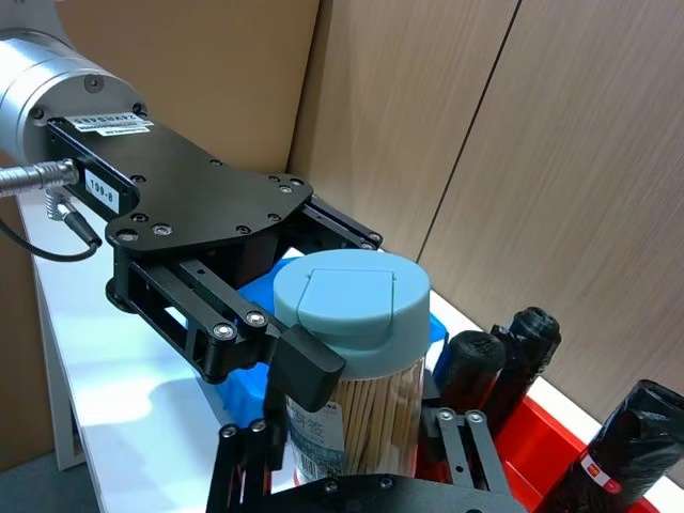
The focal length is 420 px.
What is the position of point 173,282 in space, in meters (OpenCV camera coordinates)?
(-0.047, 0.007, 0.119)

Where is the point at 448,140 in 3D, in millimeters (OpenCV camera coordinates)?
(157, -170, 611)

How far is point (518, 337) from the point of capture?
1.133ft

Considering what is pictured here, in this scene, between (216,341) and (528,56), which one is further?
(528,56)

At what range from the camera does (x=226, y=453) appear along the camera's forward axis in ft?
0.432

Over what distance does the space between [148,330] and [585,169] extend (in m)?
0.515

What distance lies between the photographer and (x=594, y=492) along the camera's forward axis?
12.12 inches

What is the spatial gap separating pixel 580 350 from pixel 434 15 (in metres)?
0.494

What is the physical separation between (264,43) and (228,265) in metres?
0.721

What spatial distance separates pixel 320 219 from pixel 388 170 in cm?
55.9

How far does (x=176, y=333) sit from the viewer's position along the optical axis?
0.123m

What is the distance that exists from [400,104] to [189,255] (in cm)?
60.9

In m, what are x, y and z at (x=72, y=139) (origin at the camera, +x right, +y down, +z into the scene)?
(-0.100, -0.044, 0.156)

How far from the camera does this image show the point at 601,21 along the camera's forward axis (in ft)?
1.467

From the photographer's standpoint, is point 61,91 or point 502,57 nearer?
point 61,91

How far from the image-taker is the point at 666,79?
412mm

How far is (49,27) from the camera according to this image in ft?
0.630

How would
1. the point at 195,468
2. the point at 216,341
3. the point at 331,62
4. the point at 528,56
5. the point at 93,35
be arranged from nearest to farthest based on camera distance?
the point at 216,341 < the point at 195,468 < the point at 528,56 < the point at 93,35 < the point at 331,62

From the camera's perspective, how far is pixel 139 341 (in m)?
0.426

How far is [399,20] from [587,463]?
0.625m

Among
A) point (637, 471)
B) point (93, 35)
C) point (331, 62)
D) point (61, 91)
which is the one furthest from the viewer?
point (331, 62)

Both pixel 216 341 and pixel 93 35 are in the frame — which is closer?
pixel 216 341

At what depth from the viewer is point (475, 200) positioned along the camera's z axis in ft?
1.943
